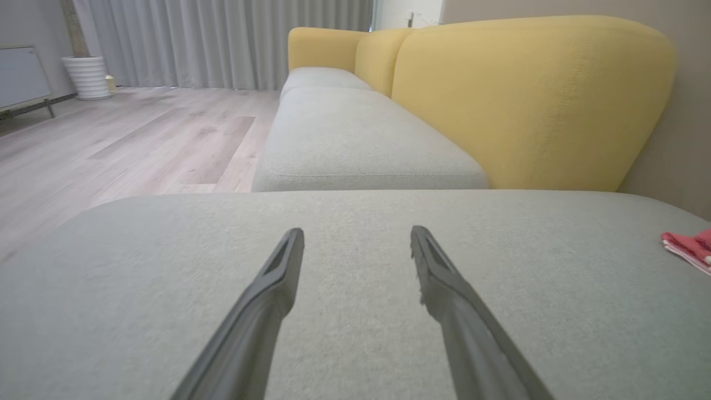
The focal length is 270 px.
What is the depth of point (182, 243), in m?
0.297
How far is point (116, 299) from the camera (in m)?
0.230
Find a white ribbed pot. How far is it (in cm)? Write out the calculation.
Position in the image: (85, 67)
Edge pixels: (72, 80), (106, 73)
Apparent span = sqrt((106 - 72)^2 + (80 - 73)^2) = 35 px
Physical span: about 28.7 cm
Depth = focal length * physical span / apparent span = 270 * 28.7 / 35 = 221.4 cm
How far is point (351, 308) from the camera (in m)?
0.233
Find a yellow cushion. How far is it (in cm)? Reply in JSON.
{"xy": [541, 90], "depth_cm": 56.3}
